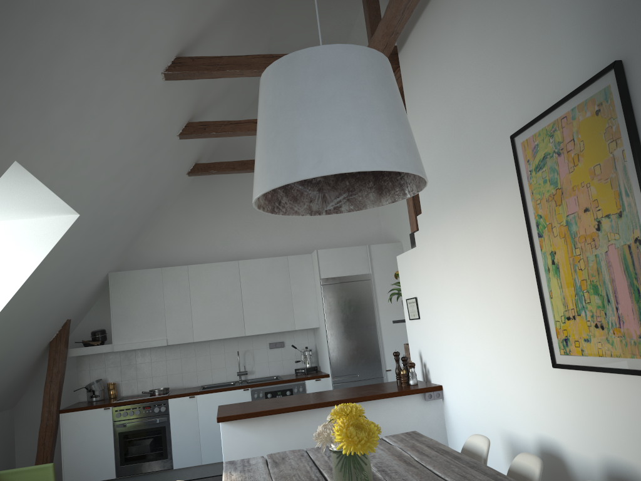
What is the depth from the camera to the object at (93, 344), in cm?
649.0
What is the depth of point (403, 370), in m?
4.511
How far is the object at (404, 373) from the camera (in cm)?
445.1
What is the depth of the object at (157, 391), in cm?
640.6
